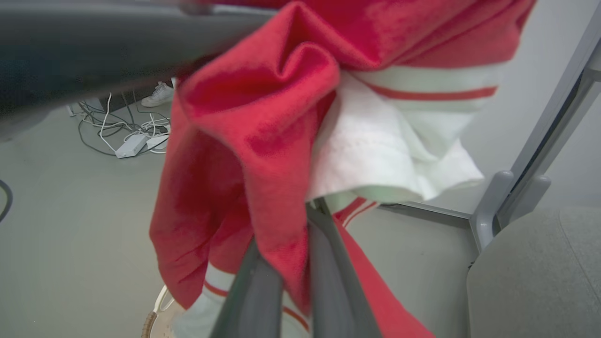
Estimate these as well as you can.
Which one is farther, camera-wise: the surface at (55, 303) or the surface at (84, 227)? Answer: the surface at (84, 227)
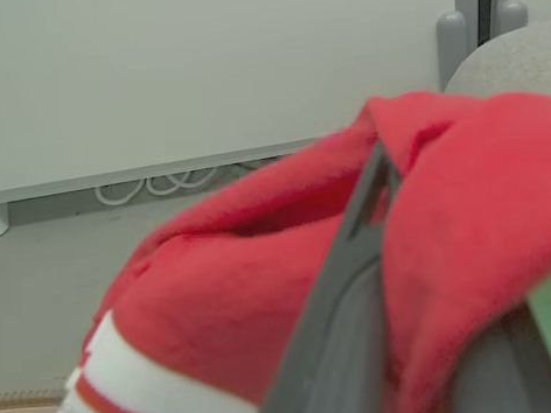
Which one is farther, camera-wise: the surface at (348, 254) or the surface at (245, 128)? Answer: the surface at (245, 128)
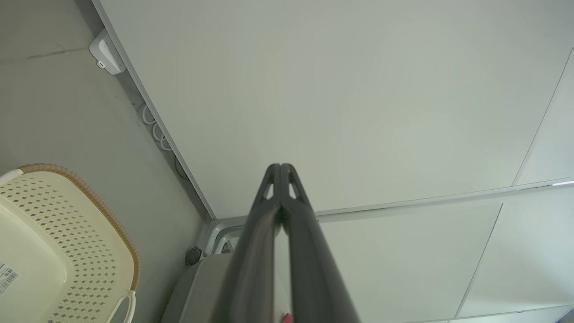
Which one is farther, camera-wise: the surface at (499, 252) or the surface at (419, 70)? Answer: the surface at (499, 252)
